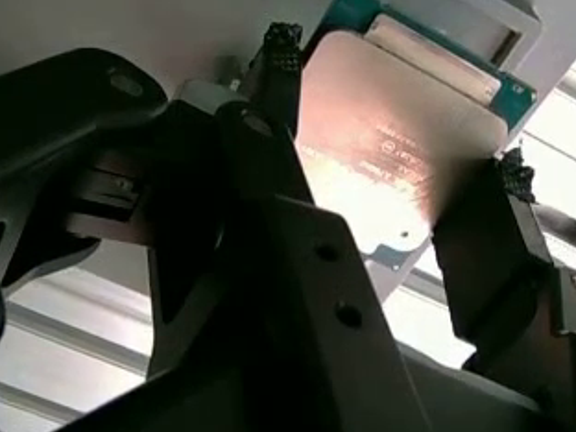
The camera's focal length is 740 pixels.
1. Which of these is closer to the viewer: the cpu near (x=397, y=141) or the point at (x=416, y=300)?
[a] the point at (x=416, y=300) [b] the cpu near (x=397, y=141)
b
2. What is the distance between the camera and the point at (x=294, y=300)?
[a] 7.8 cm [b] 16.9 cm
a
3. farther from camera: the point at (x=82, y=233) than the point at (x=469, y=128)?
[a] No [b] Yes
a
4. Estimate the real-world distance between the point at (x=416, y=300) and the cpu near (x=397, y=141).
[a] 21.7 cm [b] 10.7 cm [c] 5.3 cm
b
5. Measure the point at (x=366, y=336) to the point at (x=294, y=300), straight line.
0.9 cm.
